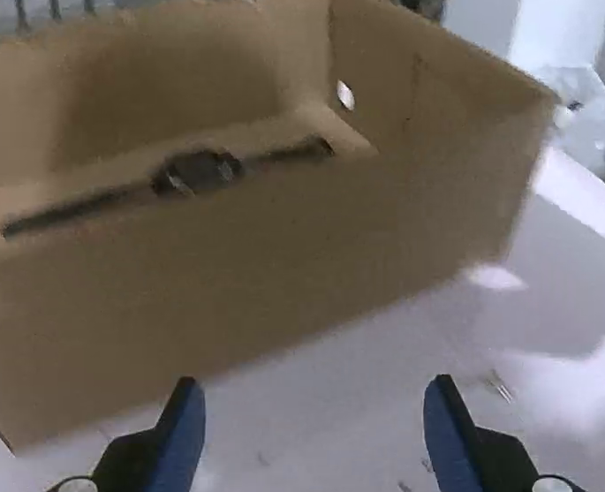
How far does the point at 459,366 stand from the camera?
265 millimetres

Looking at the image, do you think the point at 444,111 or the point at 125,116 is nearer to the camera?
the point at 444,111

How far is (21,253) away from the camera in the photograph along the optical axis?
5.94 inches

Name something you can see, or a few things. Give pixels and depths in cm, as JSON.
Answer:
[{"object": "open cardboard box", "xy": [297, 259], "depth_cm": 22.0}, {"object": "black wristwatch", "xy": [179, 177], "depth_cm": 34.7}]

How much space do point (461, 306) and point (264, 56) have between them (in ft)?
0.776

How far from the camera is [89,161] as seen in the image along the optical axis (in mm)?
374

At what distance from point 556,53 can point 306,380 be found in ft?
4.944

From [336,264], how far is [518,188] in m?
0.119

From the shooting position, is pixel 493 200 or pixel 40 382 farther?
pixel 493 200

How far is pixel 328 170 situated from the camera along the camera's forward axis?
0.640 ft

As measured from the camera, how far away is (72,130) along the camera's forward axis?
35.2 centimetres

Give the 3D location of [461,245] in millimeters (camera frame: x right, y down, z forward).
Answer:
(86, -1, 286)

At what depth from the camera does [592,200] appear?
39.2cm

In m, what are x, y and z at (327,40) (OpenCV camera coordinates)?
(0.019, -0.164, 0.412)

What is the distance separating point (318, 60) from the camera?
0.420 m

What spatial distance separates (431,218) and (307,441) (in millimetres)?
118

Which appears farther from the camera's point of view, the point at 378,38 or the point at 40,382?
the point at 378,38

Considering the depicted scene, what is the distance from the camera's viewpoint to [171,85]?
14.65 inches
